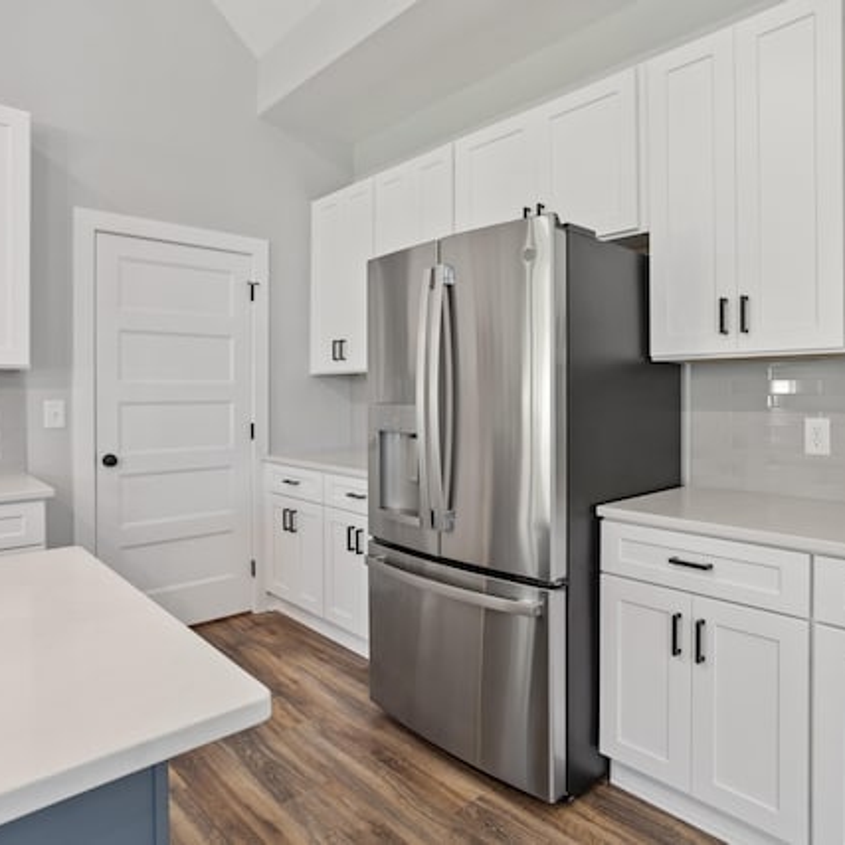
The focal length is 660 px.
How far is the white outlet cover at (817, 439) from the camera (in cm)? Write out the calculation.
Endpoints: (817, 416), (817, 456)
Actual span ≈ 13.4 cm
Span in pixels = 456 - 416 = 40 px
Depth = focal length * actual span / span in pixels = 660 * 13.4 / 40 = 221.1 cm
